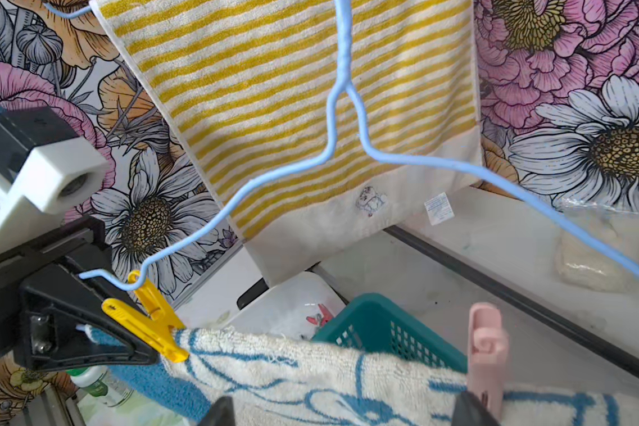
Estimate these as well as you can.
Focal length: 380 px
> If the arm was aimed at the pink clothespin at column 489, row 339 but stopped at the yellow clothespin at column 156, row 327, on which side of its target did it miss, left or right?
Left
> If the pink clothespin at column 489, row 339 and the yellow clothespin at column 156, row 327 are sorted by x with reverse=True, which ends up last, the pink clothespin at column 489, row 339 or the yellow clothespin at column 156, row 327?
The yellow clothespin
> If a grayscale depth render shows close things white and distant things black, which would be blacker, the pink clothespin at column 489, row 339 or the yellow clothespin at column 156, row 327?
The yellow clothespin
